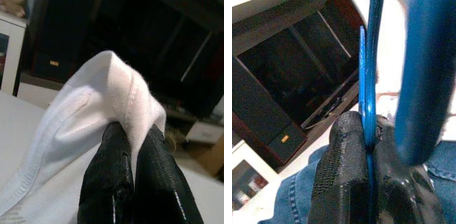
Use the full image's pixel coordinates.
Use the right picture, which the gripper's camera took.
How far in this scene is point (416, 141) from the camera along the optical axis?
0.217ft

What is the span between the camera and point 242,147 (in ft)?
3.879

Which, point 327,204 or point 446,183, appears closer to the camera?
point 327,204

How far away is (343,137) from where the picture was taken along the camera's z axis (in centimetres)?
7.3

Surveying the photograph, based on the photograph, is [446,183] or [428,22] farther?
[446,183]

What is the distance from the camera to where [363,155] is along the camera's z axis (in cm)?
6.8

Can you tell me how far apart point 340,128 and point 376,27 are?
1.64 inches

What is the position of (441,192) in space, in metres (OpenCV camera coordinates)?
(0.084, 0.070, 0.186)

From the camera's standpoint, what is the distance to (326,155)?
2.77 inches

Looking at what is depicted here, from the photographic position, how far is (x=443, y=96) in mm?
61

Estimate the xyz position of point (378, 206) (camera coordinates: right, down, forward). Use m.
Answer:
(0.010, 0.027, 0.062)

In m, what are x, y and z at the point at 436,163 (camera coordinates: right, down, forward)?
(0.097, 0.055, 0.225)

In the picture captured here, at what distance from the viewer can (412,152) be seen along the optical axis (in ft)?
0.218

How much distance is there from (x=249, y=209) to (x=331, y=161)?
1.898 ft

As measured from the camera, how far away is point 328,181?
0.062 meters

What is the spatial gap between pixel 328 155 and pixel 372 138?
17mm

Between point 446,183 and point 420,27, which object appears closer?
point 420,27

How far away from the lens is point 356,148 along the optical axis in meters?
0.069

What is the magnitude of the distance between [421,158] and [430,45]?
0.034 m

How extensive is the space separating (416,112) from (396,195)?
0.081 feet
